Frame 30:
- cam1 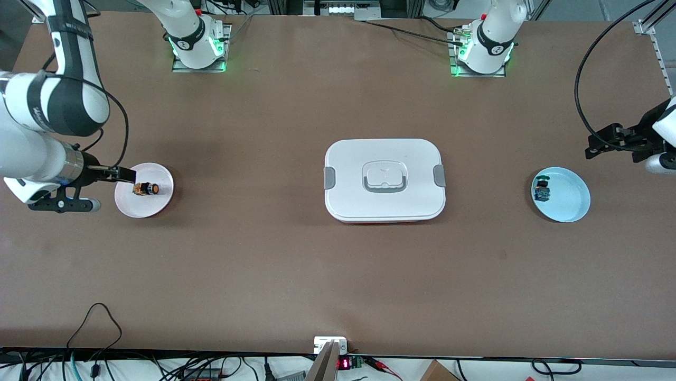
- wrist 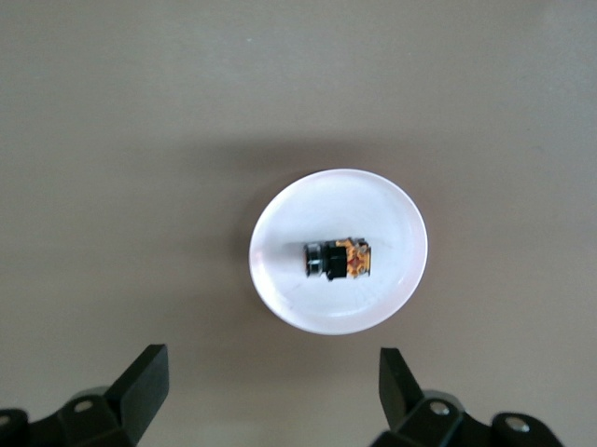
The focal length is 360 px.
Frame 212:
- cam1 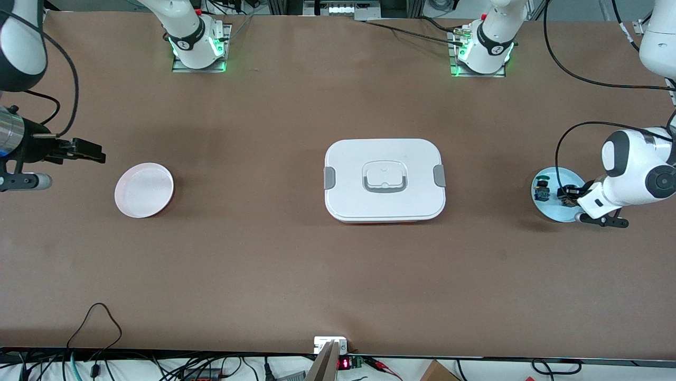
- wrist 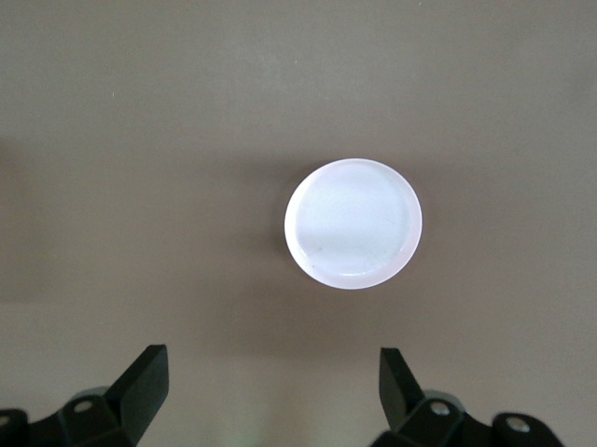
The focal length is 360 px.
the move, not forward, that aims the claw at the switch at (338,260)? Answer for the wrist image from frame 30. Before approaching the switch at (338,260), the arm must first move 0.050 metres right and 0.001 metres up.
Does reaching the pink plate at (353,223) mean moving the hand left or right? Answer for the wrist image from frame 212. To reach the pink plate at (353,223), the hand has to go right.
